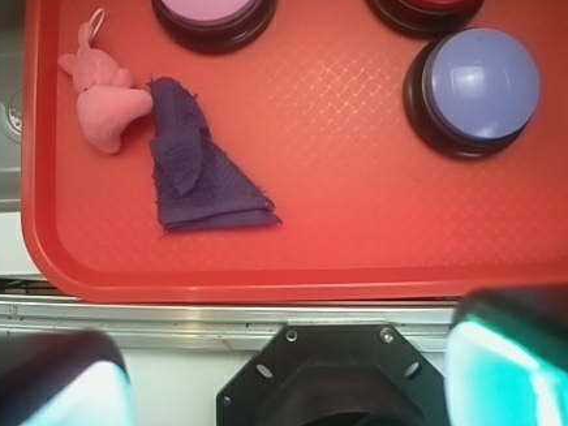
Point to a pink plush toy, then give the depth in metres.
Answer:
[104,99], 0.257 metres

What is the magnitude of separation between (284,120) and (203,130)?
0.06 metres

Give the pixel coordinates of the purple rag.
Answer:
(196, 163)

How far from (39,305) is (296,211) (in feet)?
0.61

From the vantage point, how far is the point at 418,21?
0.28 metres

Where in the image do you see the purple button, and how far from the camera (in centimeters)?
(481,89), 25.6 centimeters

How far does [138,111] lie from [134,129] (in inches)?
1.22

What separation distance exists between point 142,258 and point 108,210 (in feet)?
0.13

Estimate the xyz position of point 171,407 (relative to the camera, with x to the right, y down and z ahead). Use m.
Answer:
(-0.076, 0.130, 0.287)

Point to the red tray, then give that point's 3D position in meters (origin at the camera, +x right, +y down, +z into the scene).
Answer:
(331, 262), at (0.032, 0.033, 0.289)

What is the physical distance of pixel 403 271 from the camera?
0.28 metres

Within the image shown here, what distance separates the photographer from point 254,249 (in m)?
0.29

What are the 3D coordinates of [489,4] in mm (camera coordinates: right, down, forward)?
(147, -149, 292)

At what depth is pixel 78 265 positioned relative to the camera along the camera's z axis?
0.29m

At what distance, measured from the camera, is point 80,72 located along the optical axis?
26.6 centimetres

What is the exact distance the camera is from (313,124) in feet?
0.95

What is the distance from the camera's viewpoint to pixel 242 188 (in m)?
0.28

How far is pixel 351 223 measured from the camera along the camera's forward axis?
0.29 m
